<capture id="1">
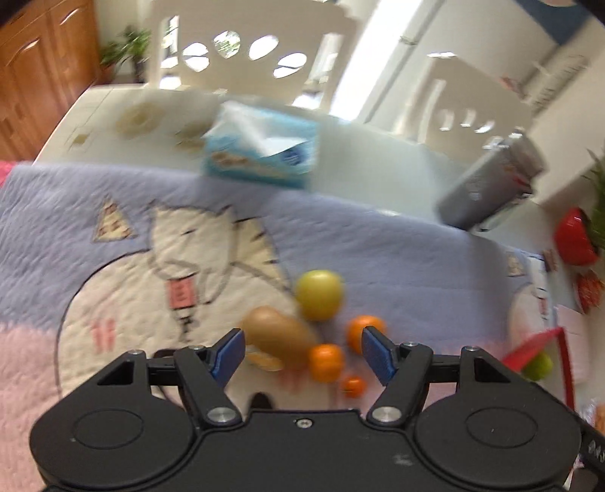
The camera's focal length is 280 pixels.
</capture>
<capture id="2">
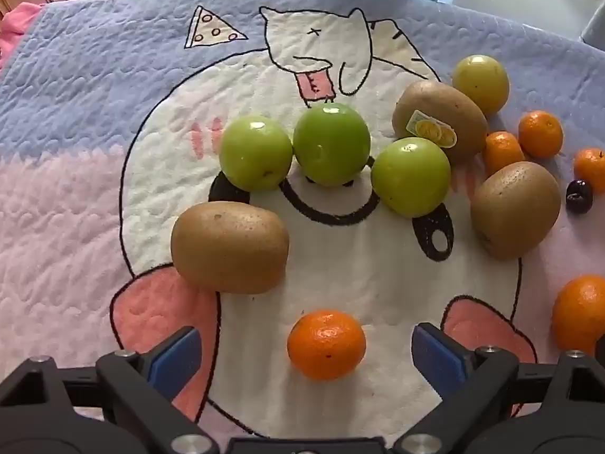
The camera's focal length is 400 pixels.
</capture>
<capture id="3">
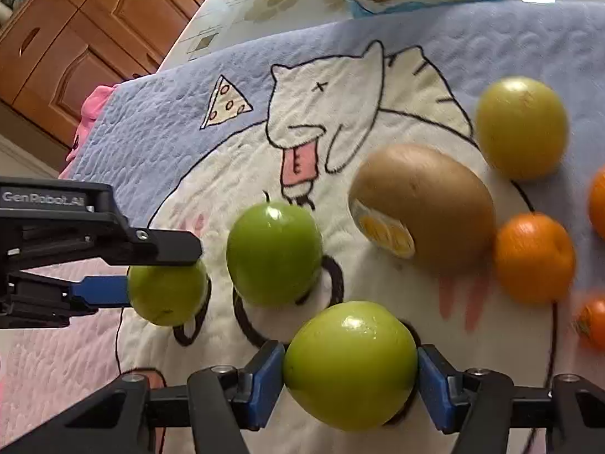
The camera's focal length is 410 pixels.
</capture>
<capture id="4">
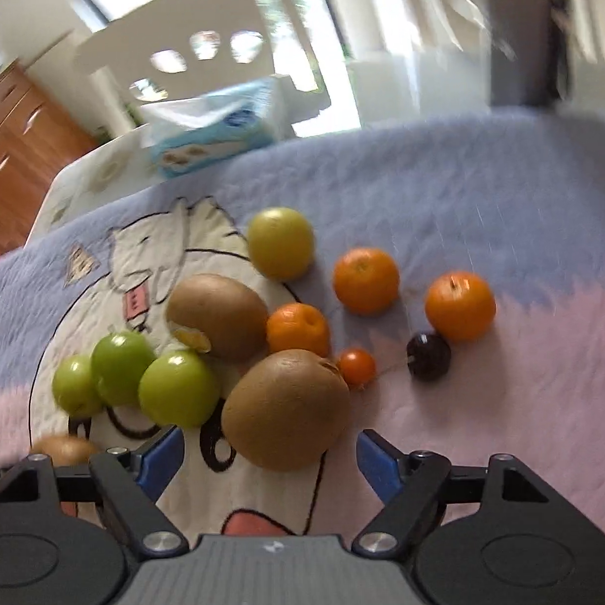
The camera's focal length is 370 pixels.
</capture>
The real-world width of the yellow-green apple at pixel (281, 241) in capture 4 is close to 1.7 inches.
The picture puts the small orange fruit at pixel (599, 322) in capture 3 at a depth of 5.4 inches.
